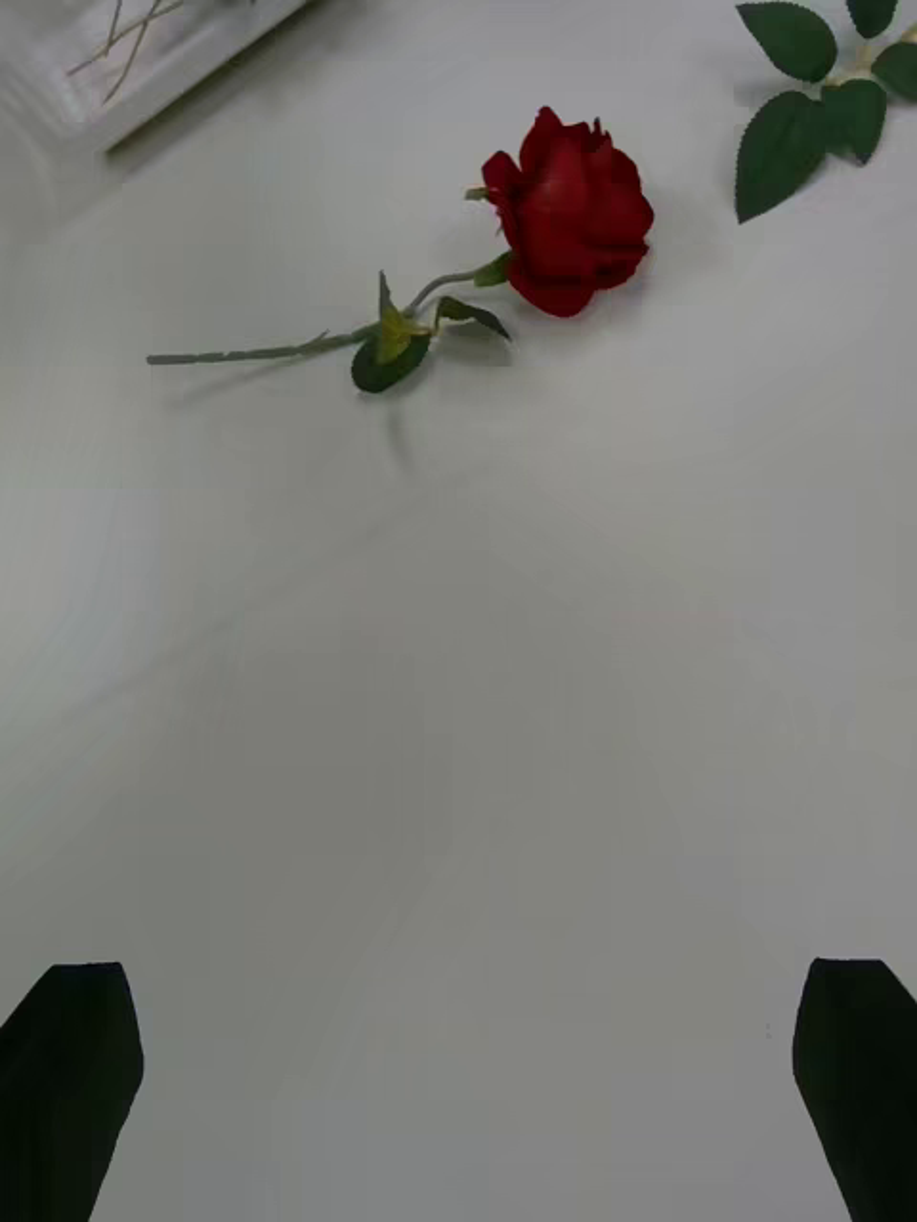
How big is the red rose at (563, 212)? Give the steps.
True span: about 7.9 cm
Edge pixels: (520, 159), (620, 282)
Span in pixels = sqrt((620 - 520)^2 + (282 - 159)^2) = 159 px
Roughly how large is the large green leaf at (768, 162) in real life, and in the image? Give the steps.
True span: about 6.4 cm
Edge pixels: (736, 201), (818, 103)
Span in pixels = sqrt((818 - 736)^2 + (201 - 103)^2) = 128 px
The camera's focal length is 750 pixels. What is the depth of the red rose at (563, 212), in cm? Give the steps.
Distance = focal length * true span / span in pixels = 750 * 7.9 / 159 = 37.3 cm
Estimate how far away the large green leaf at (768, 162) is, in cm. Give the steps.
Distance = focal length * true span / span in pixels = 750 * 6.4 / 128 = 37.5 cm
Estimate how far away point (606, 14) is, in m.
0.487
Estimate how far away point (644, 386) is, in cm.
37.5
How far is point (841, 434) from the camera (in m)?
0.333
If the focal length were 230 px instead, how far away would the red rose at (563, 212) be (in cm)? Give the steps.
Distance = focal length * true span / span in pixels = 230 * 7.9 / 159 = 11.4 cm
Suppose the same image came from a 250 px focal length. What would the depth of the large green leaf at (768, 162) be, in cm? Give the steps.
Distance = focal length * true span / span in pixels = 250 * 6.4 / 128 = 12.5 cm
